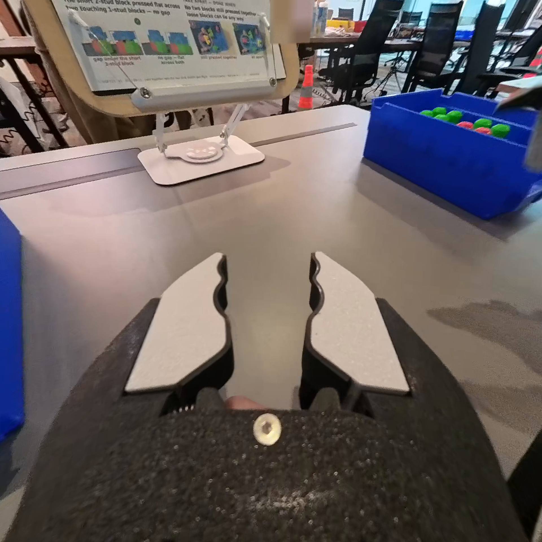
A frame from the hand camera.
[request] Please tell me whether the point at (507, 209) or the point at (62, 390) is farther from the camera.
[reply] point at (507, 209)
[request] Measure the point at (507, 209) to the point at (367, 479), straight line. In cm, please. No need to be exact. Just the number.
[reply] 44
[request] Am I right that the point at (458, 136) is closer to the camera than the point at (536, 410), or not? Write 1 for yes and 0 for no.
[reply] 0
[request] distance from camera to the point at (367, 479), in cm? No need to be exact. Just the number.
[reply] 4
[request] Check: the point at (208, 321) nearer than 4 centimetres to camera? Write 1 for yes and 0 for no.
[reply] 0
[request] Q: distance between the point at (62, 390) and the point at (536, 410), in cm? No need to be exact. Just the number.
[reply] 38
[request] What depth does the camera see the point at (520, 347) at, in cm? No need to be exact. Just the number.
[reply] 21
